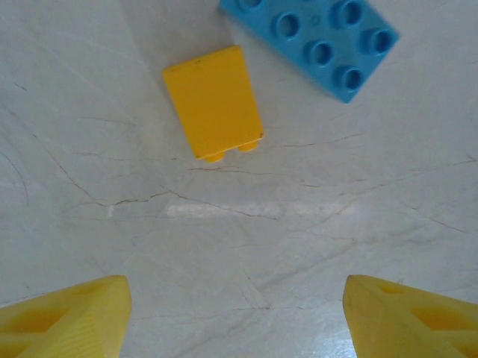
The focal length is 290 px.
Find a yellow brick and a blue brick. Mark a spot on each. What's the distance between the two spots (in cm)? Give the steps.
Yellow brick: pixel (214, 101), depth ≈ 11.6 cm
Blue brick: pixel (318, 40), depth ≈ 10.5 cm
Gap in the image plane ≈ 4.3 cm
Depth gap = 11.6 - 10.5 = 1.1 cm
Straight-line distance = √(gap in the image plane² + depth gap²) = √(4.3² + 1.1²) = 4.4 cm
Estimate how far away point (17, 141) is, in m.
0.128
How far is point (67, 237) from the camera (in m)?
0.150
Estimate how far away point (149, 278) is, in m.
0.167
